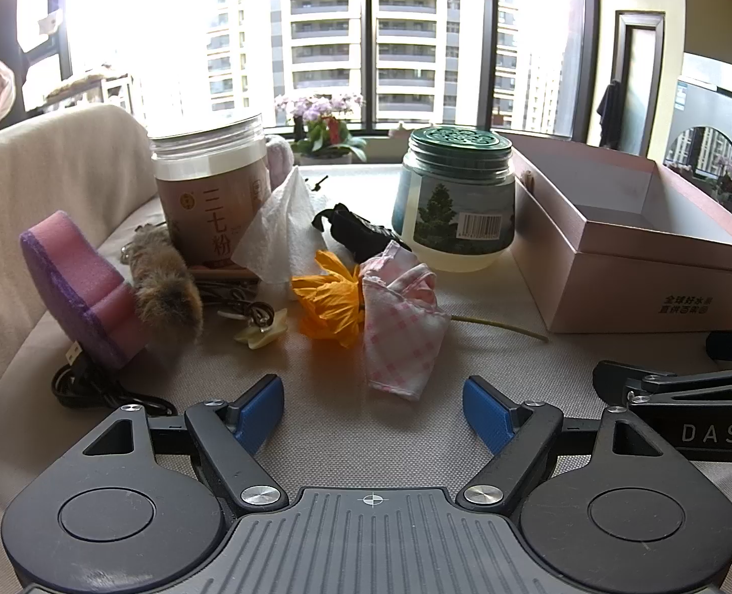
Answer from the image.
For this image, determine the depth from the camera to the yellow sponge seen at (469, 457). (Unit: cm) This photo doesn't show any yellow sponge.
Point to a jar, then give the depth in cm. (211, 204), 19.8 centimetres
